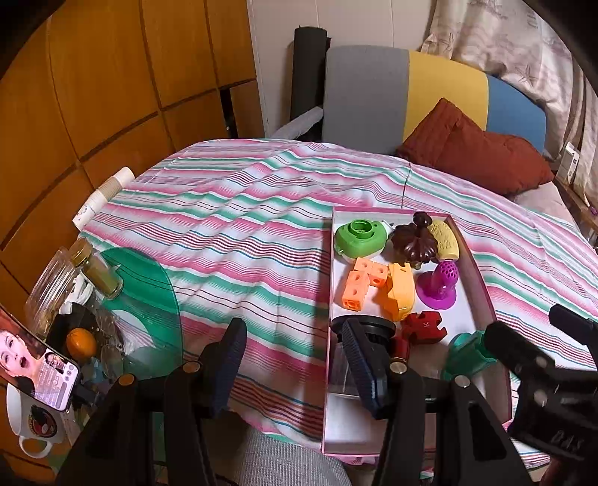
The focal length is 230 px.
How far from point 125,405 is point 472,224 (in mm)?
475

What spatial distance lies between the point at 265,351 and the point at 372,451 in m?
0.140

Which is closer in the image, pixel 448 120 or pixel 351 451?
pixel 351 451

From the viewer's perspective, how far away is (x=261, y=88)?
113.4 centimetres

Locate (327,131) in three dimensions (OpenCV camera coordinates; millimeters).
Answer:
(153, -606, 943)

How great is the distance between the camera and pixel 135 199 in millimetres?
473

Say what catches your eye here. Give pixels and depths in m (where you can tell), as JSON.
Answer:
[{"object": "clear black-capped jar", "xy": [369, 329]}, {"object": "pink-rimmed shallow box", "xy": [417, 422], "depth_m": 0.049}, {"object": "phone", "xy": [36, 366]}, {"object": "mug", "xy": [33, 426]}, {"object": "green glass side table", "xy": [149, 295]}, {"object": "brown cushion", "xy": [475, 149], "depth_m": 0.417}]

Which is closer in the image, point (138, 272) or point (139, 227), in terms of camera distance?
point (138, 272)

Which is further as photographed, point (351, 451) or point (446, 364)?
point (446, 364)

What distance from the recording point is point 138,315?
254mm

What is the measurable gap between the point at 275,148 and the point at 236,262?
388 mm

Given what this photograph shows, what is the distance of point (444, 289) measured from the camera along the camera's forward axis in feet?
0.690

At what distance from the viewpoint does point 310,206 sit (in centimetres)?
35.7

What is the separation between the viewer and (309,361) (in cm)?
20.6

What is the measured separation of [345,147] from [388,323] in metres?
0.991

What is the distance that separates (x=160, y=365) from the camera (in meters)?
0.210

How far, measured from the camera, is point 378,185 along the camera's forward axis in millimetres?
371

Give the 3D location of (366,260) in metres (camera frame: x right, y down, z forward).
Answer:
(0.081, -0.001, 0.251)
